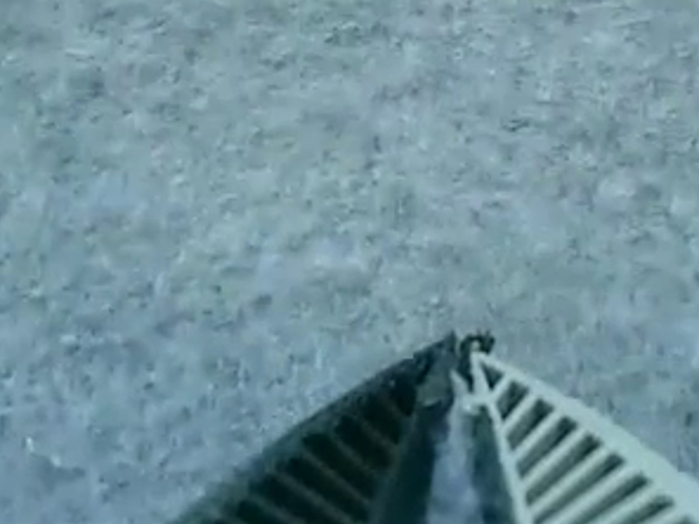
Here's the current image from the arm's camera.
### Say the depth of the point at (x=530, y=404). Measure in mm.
117 millimeters

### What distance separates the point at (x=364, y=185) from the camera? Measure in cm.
18.8 centimeters

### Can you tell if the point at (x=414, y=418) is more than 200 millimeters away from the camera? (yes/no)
no

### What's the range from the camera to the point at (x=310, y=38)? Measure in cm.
20.2 centimeters

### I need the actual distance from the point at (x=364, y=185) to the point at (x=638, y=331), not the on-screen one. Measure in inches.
2.1 inches

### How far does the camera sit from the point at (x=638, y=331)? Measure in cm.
16.6 centimeters

